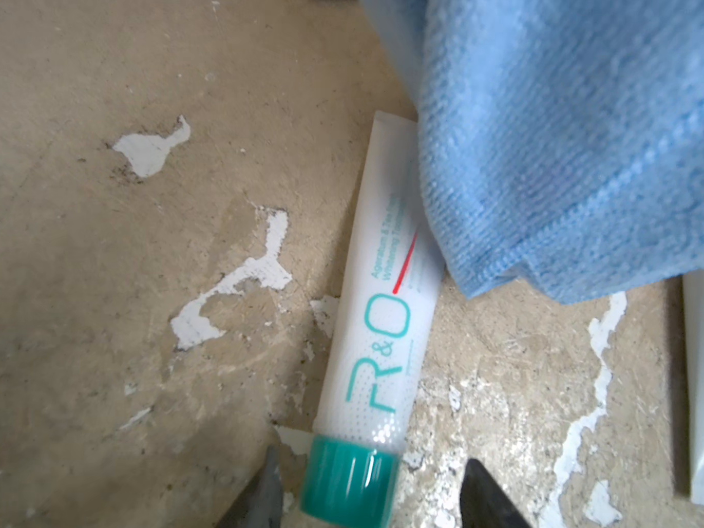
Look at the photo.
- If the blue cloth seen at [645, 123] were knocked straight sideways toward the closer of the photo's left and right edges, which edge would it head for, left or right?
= right
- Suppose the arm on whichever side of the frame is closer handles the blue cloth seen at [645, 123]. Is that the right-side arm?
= yes
